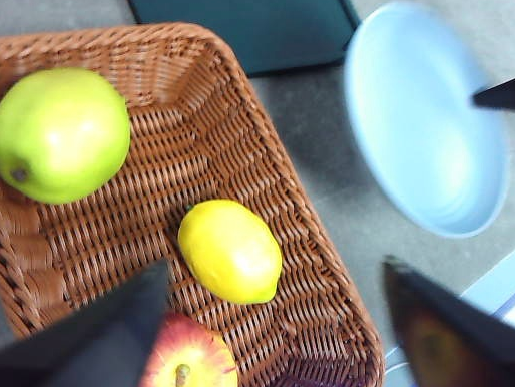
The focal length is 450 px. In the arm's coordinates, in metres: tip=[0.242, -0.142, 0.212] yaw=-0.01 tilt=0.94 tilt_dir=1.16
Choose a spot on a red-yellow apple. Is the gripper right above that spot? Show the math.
Red-yellow apple: pixel (184, 376)
Where the gripper would land: (128, 354)
Offset right in the image ≈ 0.014 m
Offset up in the image ≈ -0.019 m
Image right, in the arm's axes = (cos(yaw), sin(yaw)) = (cos(-0.01), sin(-0.01)) = (1.000, -0.010)
Image up, in the arm's axes = (-sin(yaw), cos(yaw)) = (0.010, 1.000)
Move = offset right * image right + offset up * image up = 0.014 * (1.000, -0.010) + (-0.019) * (0.010, 1.000) = (0.014, -0.019) m
Goal = tip + move = (0.242, -0.142) + (0.014, -0.019) = (0.256, -0.161) m
Distance to move = sqrt(0.014^2 + (-0.019)^2) = 0.024 m
Lined up (within 0.02 m)? 0.024 >= 0.02, so no
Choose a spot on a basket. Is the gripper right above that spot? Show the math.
Basket: pixel (280, 201)
Where the gripper would land: (128, 354)
Offset right in the image ≈ 0.082 m
Offset up in the image ≈ 0.103 m
Image right, in the arm's axes = (cos(yaw), sin(yaw)) = (cos(-0.01), sin(-0.01)) = (1.000, -0.010)
Image up, in the arm's axes = (-sin(yaw), cos(yaw)) = (0.010, 1.000)
Move = offset right * image right + offset up * image up = 0.082 * (1.000, -0.010) + 0.103 * (0.010, 1.000) = (0.083, 0.102) m
Goal = tip + move = (0.242, -0.142) + (0.083, 0.102) = (0.325, -0.040) m
Distance to move = sqrt(0.083^2 + 0.102^2) = 0.132 m
Lined up (within 0.02 m)? 0.132 >= 0.02, so no
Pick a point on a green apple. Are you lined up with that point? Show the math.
Green apple: pixel (59, 134)
Where the gripper would land: (128, 354)
Offset right in the image ≈ -0.067 m
Offset up in the image ≈ 0.097 m
Image right, in the arm's axes = (cos(yaw), sin(yaw)) = (cos(-0.01), sin(-0.01)) = (1.000, -0.010)
Image up, in the arm's axes = (-sin(yaw), cos(yaw)) = (0.010, 1.000)
Move = offset right * image right + offset up * image up = -0.067 * (1.000, -0.010) + 0.097 * (0.010, 1.000) = (-0.066, 0.098) m
Goal = tip + move = (0.242, -0.142) + (-0.066, 0.098) = (0.176, -0.044) m
Distance to move = sqrt((-0.066)^2 + 0.098^2) = 0.118 m
Lined up (within 0.02 m)? 0.118 >= 0.02, so no
